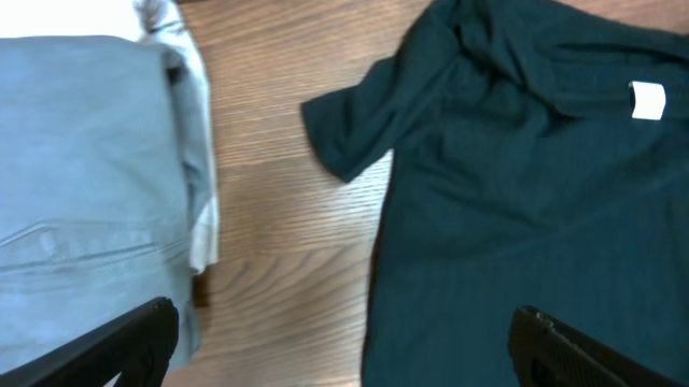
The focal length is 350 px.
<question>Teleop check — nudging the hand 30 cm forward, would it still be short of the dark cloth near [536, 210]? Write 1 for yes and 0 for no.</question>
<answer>0</answer>
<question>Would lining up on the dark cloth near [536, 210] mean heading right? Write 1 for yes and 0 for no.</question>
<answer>1</answer>
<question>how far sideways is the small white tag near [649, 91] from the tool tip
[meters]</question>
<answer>That's 0.289 m to the right.</answer>
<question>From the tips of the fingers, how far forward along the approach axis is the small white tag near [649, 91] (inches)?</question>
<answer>I'd say 10.6 in.</answer>
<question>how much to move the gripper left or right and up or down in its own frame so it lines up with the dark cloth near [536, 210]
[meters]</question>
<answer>Go 0.183 m to the right and 0.088 m down.</answer>
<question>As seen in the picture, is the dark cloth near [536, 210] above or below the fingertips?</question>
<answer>The dark cloth near [536, 210] appears above the fingertips in the picture.</answer>
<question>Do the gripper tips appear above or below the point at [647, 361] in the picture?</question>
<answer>The gripper tips appear above the point at [647, 361] in the picture.</answer>
